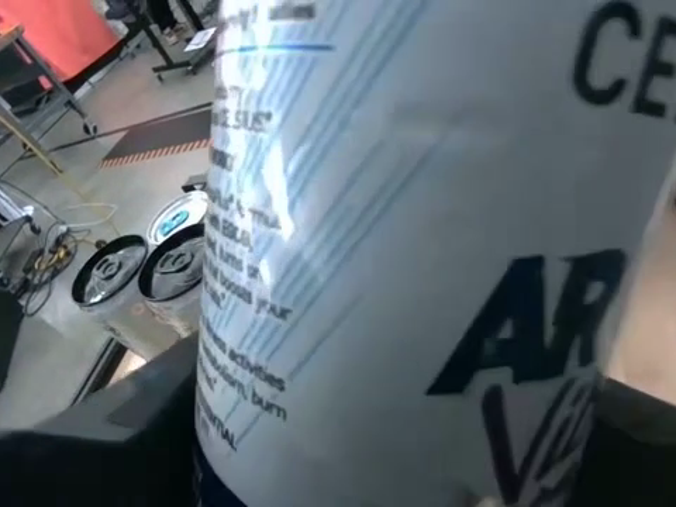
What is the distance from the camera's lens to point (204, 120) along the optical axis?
315.8cm

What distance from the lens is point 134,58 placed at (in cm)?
497.0

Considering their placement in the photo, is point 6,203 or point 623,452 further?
point 6,203

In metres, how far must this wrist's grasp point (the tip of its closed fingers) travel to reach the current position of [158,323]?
0.19

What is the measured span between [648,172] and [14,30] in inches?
189.09

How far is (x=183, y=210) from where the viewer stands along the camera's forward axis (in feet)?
1.04

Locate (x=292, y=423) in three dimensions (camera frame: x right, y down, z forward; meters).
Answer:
(-0.006, 0.022, 0.058)

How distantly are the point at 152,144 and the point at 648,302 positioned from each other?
3.43 m

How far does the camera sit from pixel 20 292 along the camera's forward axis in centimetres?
257.7

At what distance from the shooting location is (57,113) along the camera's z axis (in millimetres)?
4327

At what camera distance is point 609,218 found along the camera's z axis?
0.177 feet

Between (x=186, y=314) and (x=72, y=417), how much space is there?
174 millimetres

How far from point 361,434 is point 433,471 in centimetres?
1.0

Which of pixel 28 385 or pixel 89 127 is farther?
pixel 89 127

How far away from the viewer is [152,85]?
4.20m

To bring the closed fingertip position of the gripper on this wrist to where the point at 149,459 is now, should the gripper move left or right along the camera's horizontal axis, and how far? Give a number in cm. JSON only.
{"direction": "left", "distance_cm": 2.8}

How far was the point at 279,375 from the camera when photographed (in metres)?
0.06

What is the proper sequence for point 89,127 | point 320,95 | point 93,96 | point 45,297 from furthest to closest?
point 93,96 > point 89,127 > point 45,297 > point 320,95

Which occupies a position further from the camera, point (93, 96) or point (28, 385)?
point (93, 96)

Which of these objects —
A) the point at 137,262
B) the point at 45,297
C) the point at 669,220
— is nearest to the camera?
the point at 137,262

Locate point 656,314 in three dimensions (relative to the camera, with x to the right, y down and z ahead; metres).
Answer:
(0.220, 0.042, 0.327)

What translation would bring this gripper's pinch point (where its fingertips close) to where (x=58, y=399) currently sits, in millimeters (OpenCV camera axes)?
(-1171, 589, 1704)

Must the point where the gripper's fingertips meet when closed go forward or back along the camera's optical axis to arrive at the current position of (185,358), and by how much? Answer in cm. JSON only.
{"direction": "back", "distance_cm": 3.1}

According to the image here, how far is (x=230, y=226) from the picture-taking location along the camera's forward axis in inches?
2.39

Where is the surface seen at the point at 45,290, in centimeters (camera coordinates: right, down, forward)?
(-167.2, 21.3, 248.9)

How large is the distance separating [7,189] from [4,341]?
1556mm

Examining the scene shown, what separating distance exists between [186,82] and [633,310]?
413.0 centimetres
